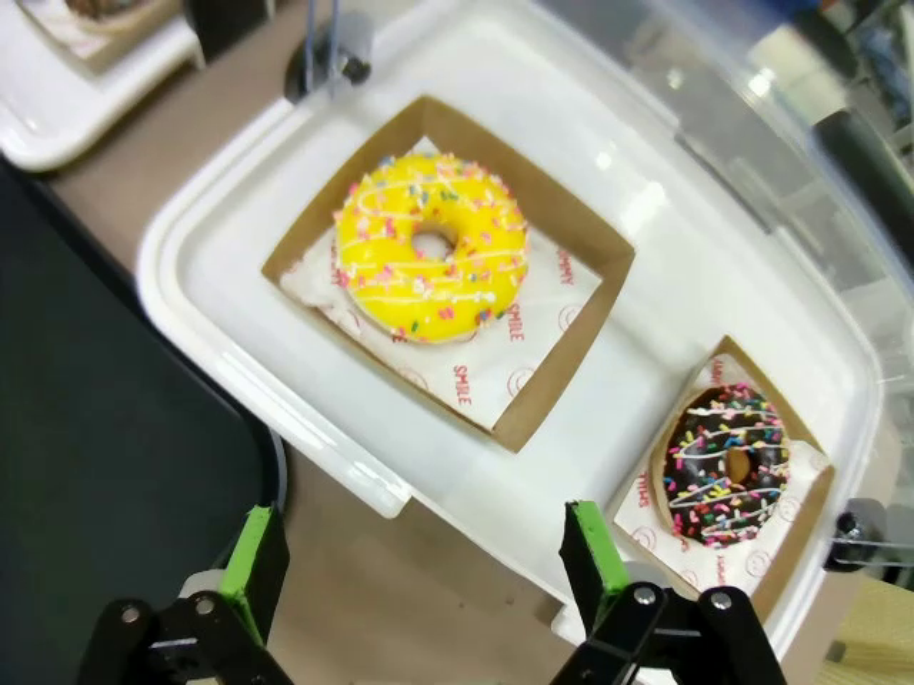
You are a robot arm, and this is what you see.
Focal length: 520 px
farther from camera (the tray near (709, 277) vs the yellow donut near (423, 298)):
the tray
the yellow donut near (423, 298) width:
8.9 centimetres
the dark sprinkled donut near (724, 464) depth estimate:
24.9 centimetres
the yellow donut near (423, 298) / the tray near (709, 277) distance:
20.3 centimetres
